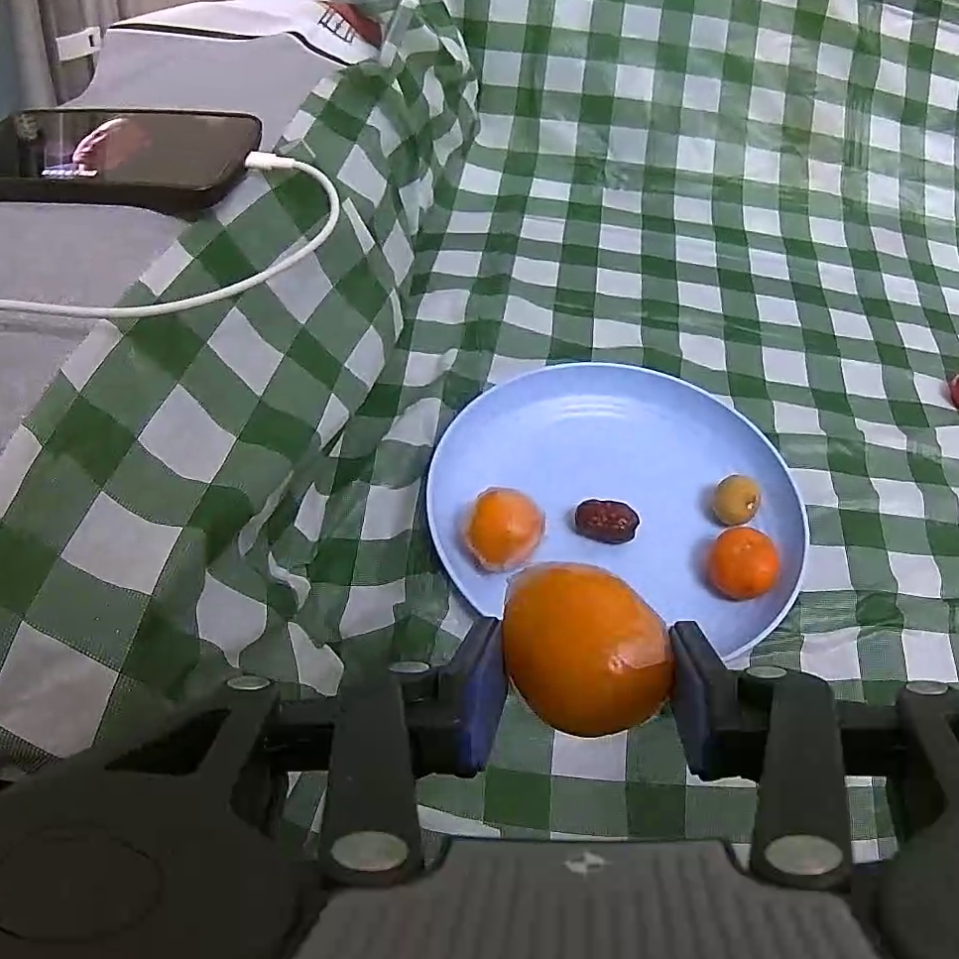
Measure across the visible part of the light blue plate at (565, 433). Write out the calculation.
Actual span ~ 20.1 cm
Edge pixels: (431, 465), (808, 538)
Span in the image = sqrt((808 - 431)**2 + (538 - 465)**2) = 384 px
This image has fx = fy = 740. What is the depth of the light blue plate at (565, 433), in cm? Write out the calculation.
Distance from the camera = focal length * actual span / span in the image = 740 * 20.1 / 384 = 38.7 cm
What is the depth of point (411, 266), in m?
0.463
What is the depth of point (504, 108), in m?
0.599
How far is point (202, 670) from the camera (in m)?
0.207
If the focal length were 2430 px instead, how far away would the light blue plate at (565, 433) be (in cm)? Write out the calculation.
Distance from the camera = focal length * actual span / span in the image = 2430 * 20.1 / 384 = 127.2 cm
